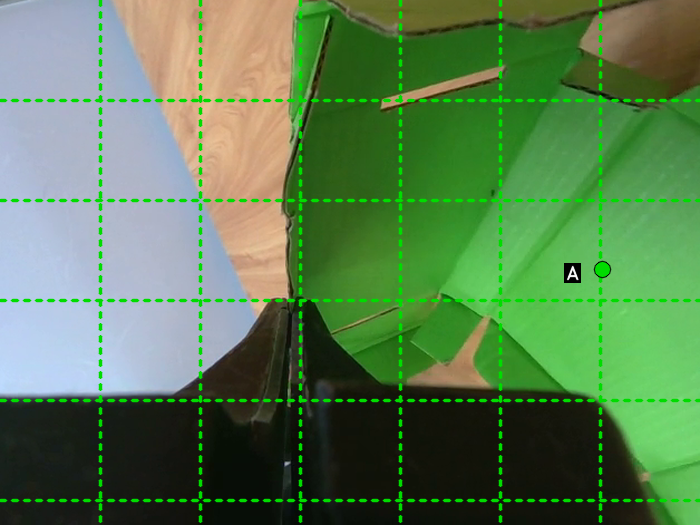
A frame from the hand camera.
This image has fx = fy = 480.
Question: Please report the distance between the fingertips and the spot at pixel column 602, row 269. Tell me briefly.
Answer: My estimate: 11.1 cm.

